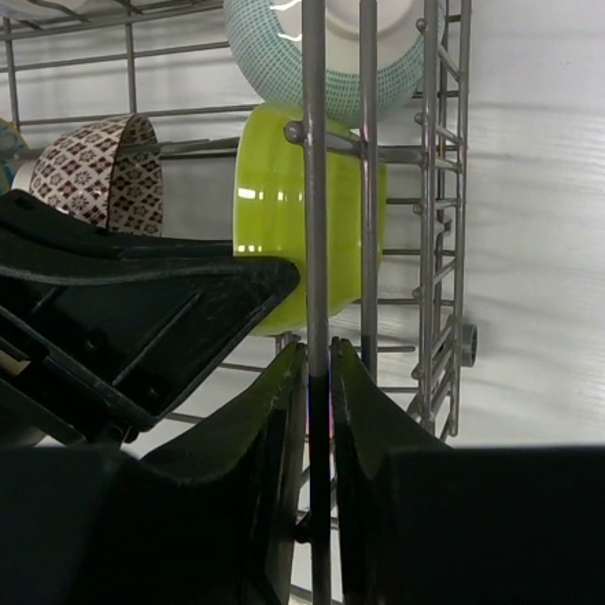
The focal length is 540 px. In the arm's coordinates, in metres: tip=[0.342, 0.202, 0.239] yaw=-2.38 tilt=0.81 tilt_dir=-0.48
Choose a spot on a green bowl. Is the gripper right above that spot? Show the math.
Green bowl: at (275, 200)
Going straight down, the gripper lands at: (439, 273)
Gap right in the picture ≈ -0.036 m
Gap up in the picture ≈ 0.043 m
Picture right, in the arm's axes = (cos(yaw), sin(yaw)) = (cos(-2.38), sin(-2.38)) = (-0.724, -0.690)
Picture up, in the arm's axes = (-sin(yaw), cos(yaw)) = (0.690, -0.724)
Move = gap right × picture right + gap up × picture up = -0.036 × (-0.724, -0.690) + 0.043 × (0.690, -0.724) = (0.056, -0.006) m
Goal = tip + move = (0.342, 0.202) + (0.056, -0.006) = (0.398, 0.196) m
Distance to move = √(0.056² + (-0.006)²) = 0.056 m
Lined up (within 0.02 m)? 0.056 ≥ 0.02, so no
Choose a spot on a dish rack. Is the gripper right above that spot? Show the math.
Dish rack: at (314, 111)
Going straight down, the gripper lands at: (439, 273)
Gap right in the picture ≈ 0.012 m (as if seen from straight overhead; perspective puts the point's pixel left of the landing spot)
Gap up in the picture ≈ 0.058 m
Picture right, in the arm's axes = (cos(yaw), sin(yaw)) = (cos(-2.38), sin(-2.38)) = (-0.724, -0.690)
Picture up, in the arm's axes = (-sin(yaw), cos(yaw)) = (0.690, -0.724)
Move = gap right × picture right + gap up × picture up = 0.012 × (-0.724, -0.690) + 0.058 × (0.690, -0.724) = (0.031, -0.050) m
Goal = tip + move = (0.342, 0.202) + (0.031, -0.050) = (0.373, 0.152) m
Distance to move = √(0.031² + (-0.050)²) = 0.059 m
Lined up (within 0.02 m)? 0.059 ≥ 0.02, so no
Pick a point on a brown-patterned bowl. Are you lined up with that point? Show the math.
Brown-patterned bowl: at (103, 173)
Going straight down, the gripper lands at: (439, 273)
Gap right in the picture ≈ -0.141 m
Gap up in the picture ≈ 0.060 m
Picture right, in the arm's axes = (cos(yaw), sin(yaw)) = (cos(-2.38), sin(-2.38)) = (-0.724, -0.690)
Picture up, in the arm's axes = (-sin(yaw), cos(yaw)) = (0.690, -0.724)
Move = gap right × picture right + gap up × picture up = -0.141 × (-0.724, -0.690) + 0.060 × (0.690, -0.724) = (0.143, 0.054) m
Goal = tip + move = (0.342, 0.202) + (0.143, 0.054) = (0.485, 0.256) m
Distance to move = √(0.143² + 0.054²) = 0.153 m
Lined up (within 0.02 m)? 0.153 ≥ 0.02, so no
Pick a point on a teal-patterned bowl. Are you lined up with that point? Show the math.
Teal-patterned bowl: at (342, 65)
Going straight down, the gripper lands at: (439, 273)
Gap right in the picture ≈ -0.025 m
Gap up in the picture ≈ 0.103 m
Picture right, in the arm's axes = (cos(yaw), sin(yaw)) = (cos(-2.38), sin(-2.38)) = (-0.724, -0.690)
Picture up, in the arm's axes = (-sin(yaw), cos(yaw)) = (0.690, -0.724)
Move = gap right × picture right + gap up × picture up = -0.025 × (-0.724, -0.690) + 0.103 × (0.690, -0.724) = (0.089, -0.057) m
Goal = tip + move = (0.342, 0.202) + (0.089, -0.057) = (0.431, 0.145) m
Distance to move = √(0.089² + (-0.057)²) = 0.106 m
Lined up (within 0.02 m)? 0.106 ≥ 0.02, so no
